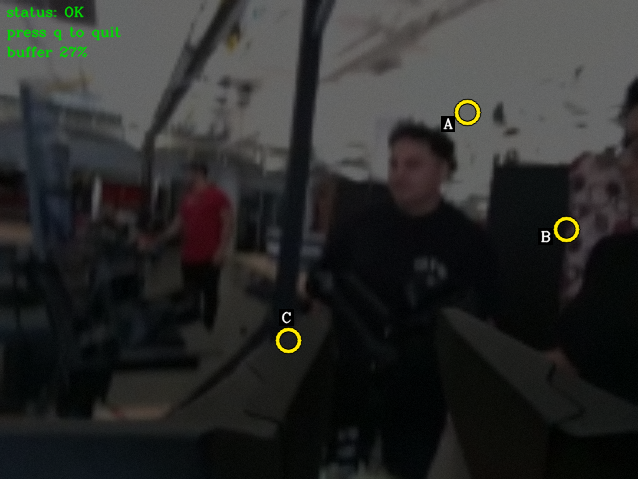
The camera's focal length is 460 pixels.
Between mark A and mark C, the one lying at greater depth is mark A.
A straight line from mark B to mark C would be 2.6 m long.
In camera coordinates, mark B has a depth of 2.3 m.
